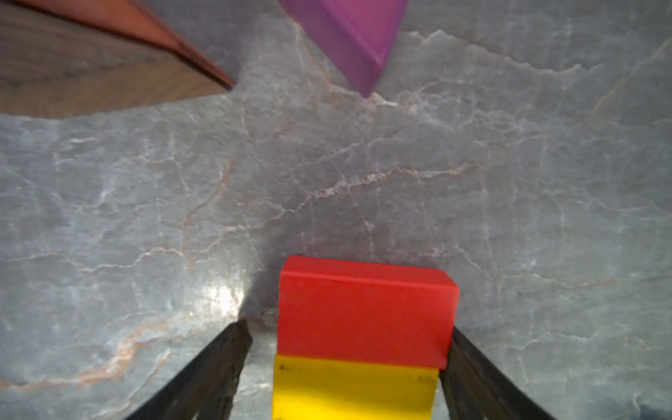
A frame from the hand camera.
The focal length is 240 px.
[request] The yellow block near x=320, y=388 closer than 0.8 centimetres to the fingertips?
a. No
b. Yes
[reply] a
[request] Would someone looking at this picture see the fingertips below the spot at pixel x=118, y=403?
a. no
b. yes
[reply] a
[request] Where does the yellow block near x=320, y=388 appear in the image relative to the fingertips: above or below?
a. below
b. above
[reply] a
